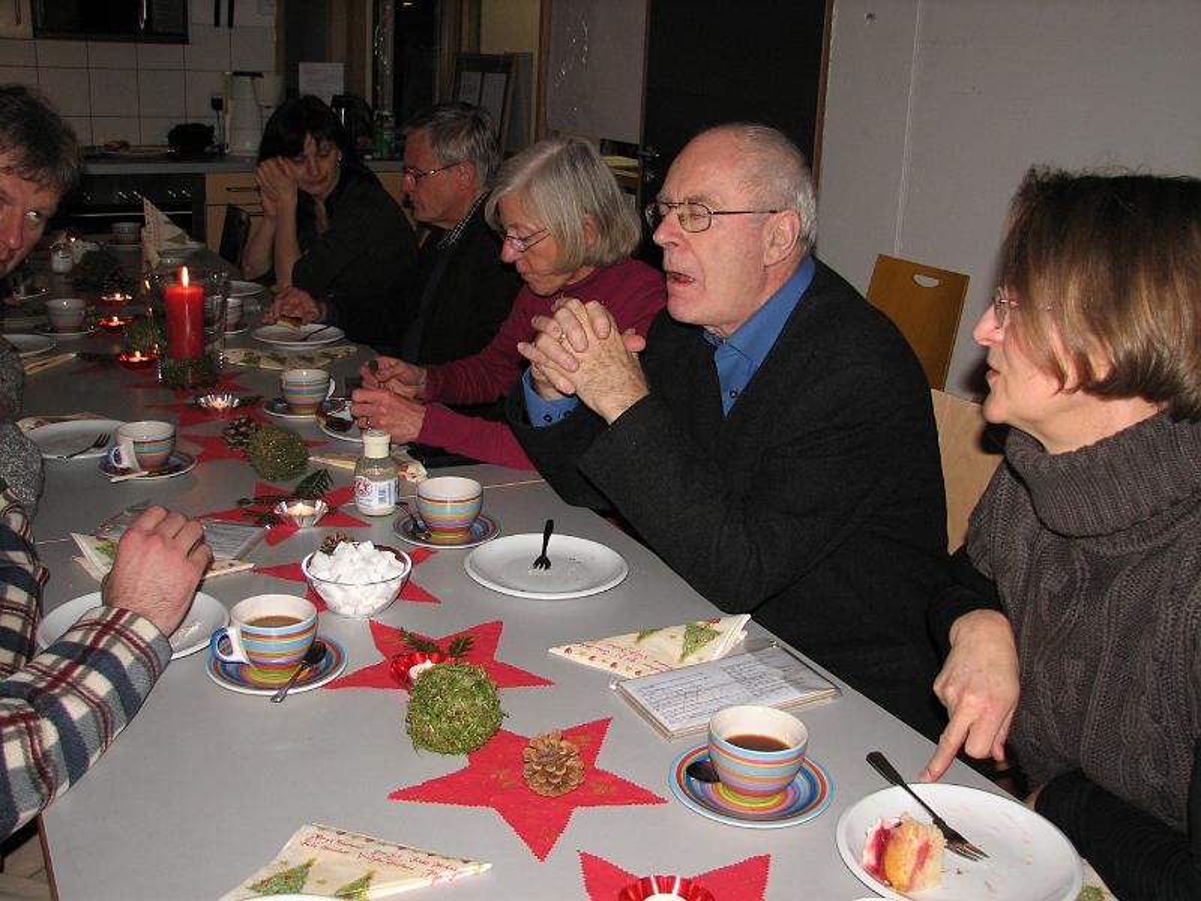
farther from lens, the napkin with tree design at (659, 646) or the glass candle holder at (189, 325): the glass candle holder
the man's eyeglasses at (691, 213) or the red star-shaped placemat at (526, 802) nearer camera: the red star-shaped placemat
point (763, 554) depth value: 2.0 meters
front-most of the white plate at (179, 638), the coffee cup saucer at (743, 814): the coffee cup saucer
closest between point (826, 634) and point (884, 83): point (826, 634)
